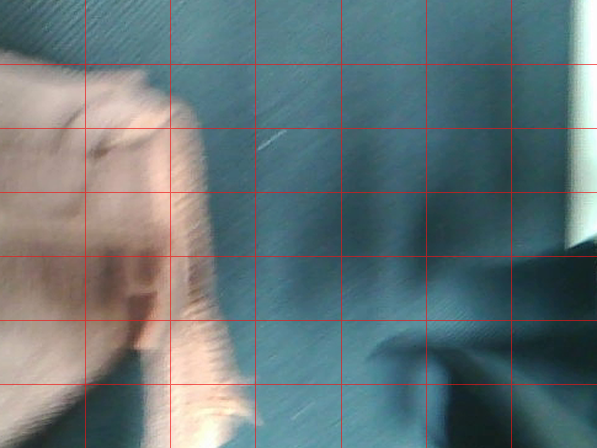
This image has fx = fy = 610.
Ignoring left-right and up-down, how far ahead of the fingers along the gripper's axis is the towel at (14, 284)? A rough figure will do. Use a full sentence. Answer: Counting only the direction the gripper points, the towel at (14, 284) is ahead of the jaw tips by 5 centimetres.
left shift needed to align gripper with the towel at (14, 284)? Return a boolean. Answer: true
